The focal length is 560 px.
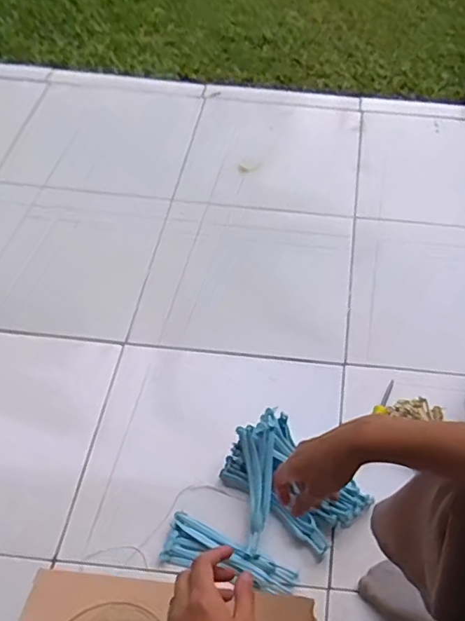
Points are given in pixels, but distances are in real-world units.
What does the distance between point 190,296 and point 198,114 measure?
1.369 feet

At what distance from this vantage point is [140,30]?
219.7 centimetres

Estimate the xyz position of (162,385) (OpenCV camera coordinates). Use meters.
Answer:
(-0.117, 0.133, 0.958)

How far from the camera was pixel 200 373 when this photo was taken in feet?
3.169

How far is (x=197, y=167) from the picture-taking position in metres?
1.346

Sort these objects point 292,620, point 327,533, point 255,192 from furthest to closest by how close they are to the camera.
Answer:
point 255,192, point 327,533, point 292,620

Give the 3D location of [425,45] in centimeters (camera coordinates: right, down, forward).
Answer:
(69.8, -90.6, 214.2)

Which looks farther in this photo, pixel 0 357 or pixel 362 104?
pixel 362 104

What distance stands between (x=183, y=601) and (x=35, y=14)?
224.5 centimetres

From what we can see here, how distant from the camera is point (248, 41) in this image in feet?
6.933

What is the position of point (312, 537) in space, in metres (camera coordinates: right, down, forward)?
(0.114, 0.327, 0.746)

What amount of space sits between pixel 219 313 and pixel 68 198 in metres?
0.426

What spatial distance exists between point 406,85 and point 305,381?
1.461 m

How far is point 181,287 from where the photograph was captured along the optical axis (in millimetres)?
1450

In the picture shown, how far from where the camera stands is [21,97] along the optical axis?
148.5 cm

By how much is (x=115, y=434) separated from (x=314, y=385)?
0.344m

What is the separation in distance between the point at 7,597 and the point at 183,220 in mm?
844

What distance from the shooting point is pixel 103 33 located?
2180 mm

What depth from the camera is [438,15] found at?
2255 mm

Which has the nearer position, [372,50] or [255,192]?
[255,192]

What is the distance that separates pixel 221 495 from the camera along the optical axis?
816 millimetres

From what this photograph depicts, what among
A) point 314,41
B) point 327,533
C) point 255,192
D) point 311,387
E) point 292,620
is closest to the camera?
point 292,620
